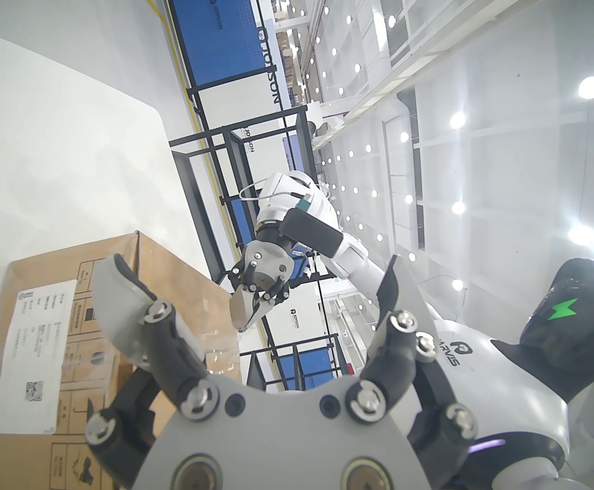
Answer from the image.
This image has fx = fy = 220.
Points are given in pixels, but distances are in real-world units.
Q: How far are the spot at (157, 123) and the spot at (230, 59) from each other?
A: 267.6 centimetres.
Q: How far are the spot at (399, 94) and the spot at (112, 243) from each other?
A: 622.1 centimetres.
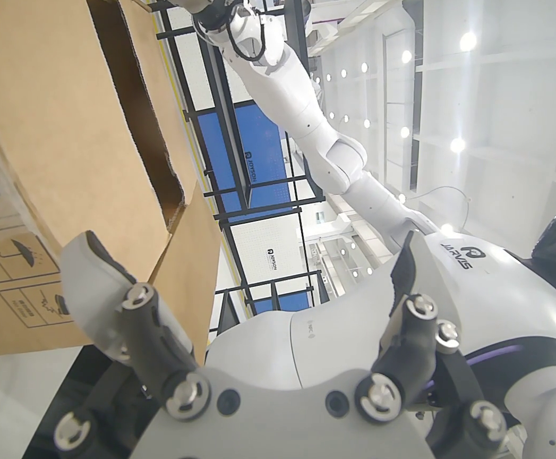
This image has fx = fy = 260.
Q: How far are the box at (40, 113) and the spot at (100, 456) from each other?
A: 15.4 centimetres.
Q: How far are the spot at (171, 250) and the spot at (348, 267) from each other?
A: 590.1 centimetres.
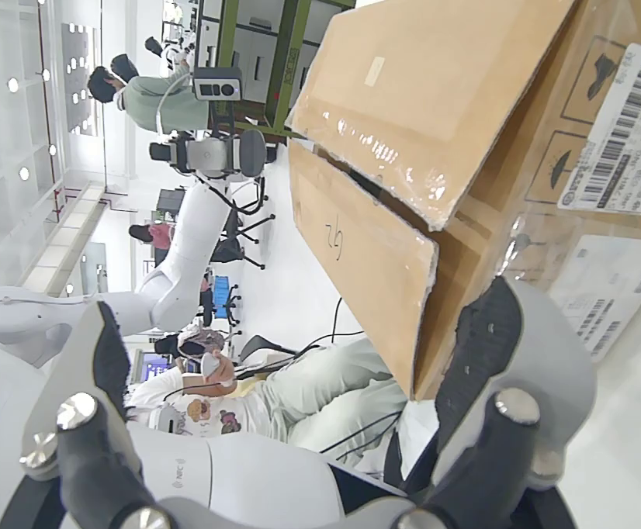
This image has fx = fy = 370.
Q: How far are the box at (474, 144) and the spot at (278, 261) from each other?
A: 318.3 centimetres.
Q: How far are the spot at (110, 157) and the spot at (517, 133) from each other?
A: 683.9 centimetres.
